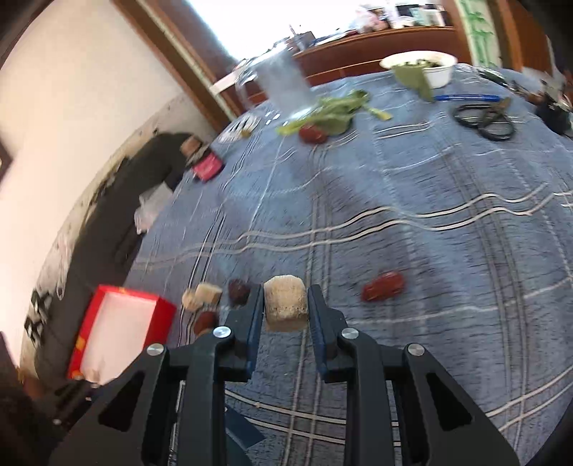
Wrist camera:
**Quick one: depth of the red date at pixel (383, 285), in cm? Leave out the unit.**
13.2

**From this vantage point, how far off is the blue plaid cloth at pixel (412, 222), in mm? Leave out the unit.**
149

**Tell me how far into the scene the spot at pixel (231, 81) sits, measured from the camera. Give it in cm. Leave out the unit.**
86.9

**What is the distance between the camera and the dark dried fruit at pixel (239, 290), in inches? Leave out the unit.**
7.4

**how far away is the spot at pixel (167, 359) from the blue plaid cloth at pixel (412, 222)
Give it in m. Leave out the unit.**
0.175

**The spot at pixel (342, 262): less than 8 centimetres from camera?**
No

